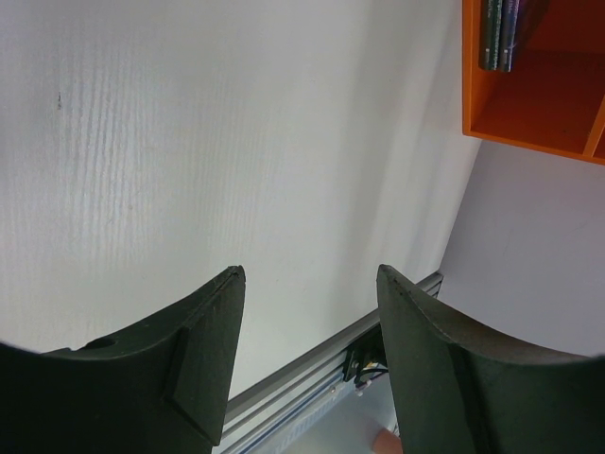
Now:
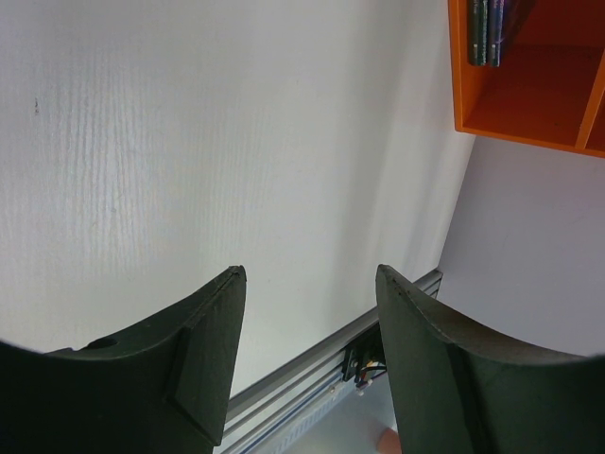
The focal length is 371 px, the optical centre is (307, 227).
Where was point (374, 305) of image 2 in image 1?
[376, 306]
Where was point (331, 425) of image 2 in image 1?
[329, 424]
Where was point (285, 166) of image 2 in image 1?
[299, 167]
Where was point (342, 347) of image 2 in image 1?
[343, 348]
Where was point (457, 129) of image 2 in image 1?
[464, 132]
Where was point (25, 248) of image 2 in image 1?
[43, 244]
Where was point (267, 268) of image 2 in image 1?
[276, 268]
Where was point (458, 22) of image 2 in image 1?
[471, 26]
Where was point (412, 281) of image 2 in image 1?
[414, 282]
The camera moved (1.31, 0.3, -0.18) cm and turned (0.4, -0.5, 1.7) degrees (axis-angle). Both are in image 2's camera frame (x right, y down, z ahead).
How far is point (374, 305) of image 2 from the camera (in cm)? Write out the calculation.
Same point in image 1: (376, 306)
Lens distortion: small
Corrected for the turn = (376, 306) rotated by (-0.4, 0.5, -1.7) degrees = (382, 307)
Parallax in x = 382 - 374 = 8 px, too small to triangulate
Depth ≈ 60.8 cm
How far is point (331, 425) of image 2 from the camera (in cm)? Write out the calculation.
Same point in image 1: (329, 424)
Lens distortion: small
Corrected for the turn = (329, 424) rotated by (-0.4, 0.5, -1.7) degrees = (338, 427)
Parallax in x = 338 - 331 = 7 px, too small to triangulate
Depth ≈ 62.5 cm
